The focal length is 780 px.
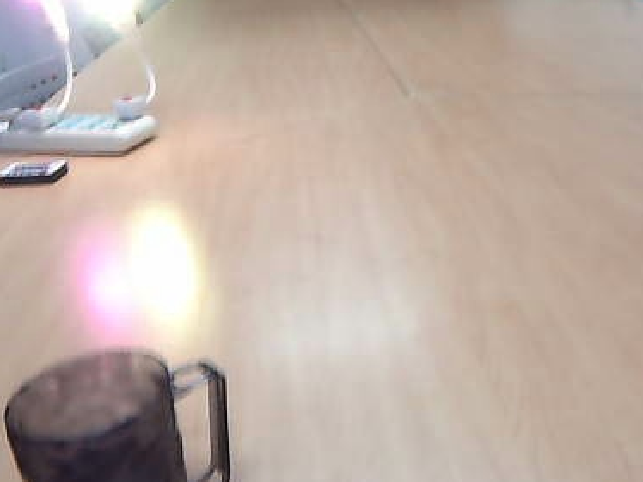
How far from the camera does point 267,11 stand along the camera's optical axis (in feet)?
8.922

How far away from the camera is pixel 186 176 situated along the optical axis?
1039 millimetres

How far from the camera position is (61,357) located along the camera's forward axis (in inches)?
24.39

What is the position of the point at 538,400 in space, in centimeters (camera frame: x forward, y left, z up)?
(49.1, -13.7, -10.0)

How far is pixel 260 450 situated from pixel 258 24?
209.2cm

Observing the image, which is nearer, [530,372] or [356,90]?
[530,372]

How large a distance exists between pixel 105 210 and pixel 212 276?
28.0 centimetres

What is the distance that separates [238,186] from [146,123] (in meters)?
0.346

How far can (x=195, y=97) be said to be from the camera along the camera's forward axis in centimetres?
152.1

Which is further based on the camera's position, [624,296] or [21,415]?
[624,296]

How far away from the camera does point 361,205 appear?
0.860 meters

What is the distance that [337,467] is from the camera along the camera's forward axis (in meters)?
0.455

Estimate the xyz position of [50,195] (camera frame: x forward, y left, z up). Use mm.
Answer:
(1038, 356, 60)

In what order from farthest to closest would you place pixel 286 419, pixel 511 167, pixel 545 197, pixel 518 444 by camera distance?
pixel 511 167, pixel 545 197, pixel 286 419, pixel 518 444

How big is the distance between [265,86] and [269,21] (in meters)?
1.017

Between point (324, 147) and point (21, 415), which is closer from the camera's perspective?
point (21, 415)

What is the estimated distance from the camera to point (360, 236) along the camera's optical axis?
0.775 m

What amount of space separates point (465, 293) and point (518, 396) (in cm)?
15.2

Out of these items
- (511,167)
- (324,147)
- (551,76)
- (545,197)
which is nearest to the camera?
(545,197)

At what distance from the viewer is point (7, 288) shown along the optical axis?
0.765 metres

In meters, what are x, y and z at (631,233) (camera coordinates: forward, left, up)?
(0.708, -0.282, 0.007)

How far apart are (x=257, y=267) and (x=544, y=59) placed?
3.160 ft

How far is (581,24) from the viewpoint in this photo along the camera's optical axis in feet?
5.855
